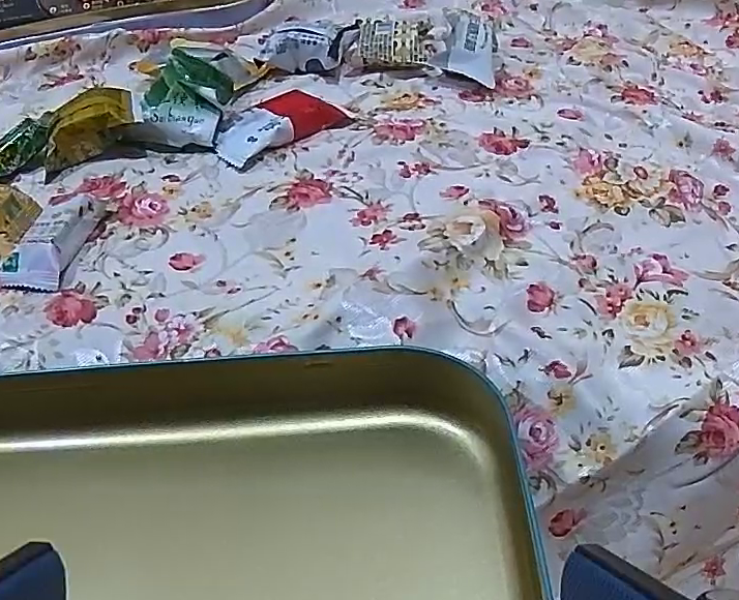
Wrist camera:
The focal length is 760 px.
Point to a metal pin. Not found
Tell me how far into the scene the floral cover at (666, 222) sits, measured from the camera. No need to be exact. Spell it out. Thirty-five centimetres
